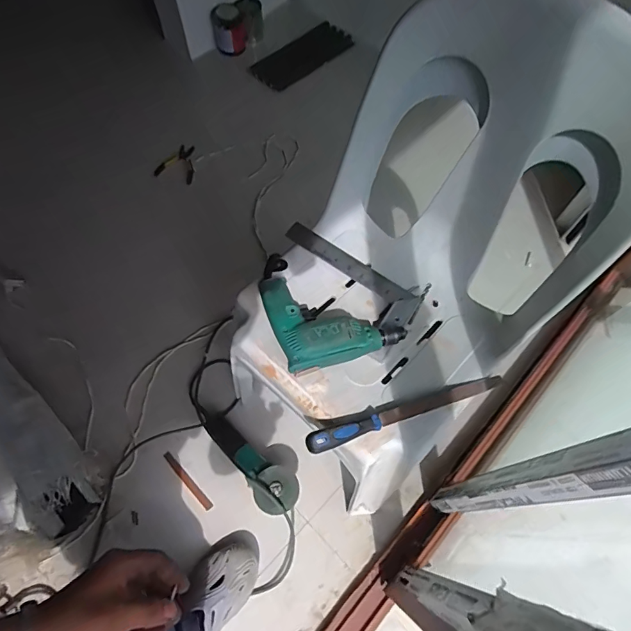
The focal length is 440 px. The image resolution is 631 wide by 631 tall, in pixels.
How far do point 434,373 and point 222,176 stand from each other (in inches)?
44.28

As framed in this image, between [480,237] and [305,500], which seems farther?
[305,500]

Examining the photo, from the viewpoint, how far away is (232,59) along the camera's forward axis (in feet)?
6.051

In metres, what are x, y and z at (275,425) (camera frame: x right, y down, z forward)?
(-0.099, 0.276, 1.105)

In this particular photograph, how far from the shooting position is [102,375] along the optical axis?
116.4 centimetres

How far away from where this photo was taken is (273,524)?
39.93 inches

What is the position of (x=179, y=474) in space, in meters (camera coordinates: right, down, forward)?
(-0.325, 0.380, 1.055)

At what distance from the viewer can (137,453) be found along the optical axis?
1.063m

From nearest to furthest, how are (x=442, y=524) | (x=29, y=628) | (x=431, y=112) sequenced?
(x=29, y=628) → (x=442, y=524) → (x=431, y=112)

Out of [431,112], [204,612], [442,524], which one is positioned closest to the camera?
[204,612]

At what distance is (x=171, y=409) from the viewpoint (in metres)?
1.114

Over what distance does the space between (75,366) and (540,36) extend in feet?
3.910

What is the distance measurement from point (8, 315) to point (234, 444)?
791 mm

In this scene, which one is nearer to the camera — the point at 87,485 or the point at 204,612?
the point at 204,612

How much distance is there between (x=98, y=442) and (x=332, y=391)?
0.723m

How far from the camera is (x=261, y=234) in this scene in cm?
150.1

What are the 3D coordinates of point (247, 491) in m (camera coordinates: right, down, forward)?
(-0.160, 0.415, 1.042)

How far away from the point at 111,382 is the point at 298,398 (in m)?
0.729

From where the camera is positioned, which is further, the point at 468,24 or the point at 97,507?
the point at 97,507

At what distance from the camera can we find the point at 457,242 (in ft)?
2.439

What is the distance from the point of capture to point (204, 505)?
1.033 meters

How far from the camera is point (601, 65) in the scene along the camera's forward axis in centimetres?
49.3

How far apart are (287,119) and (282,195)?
31.8 cm
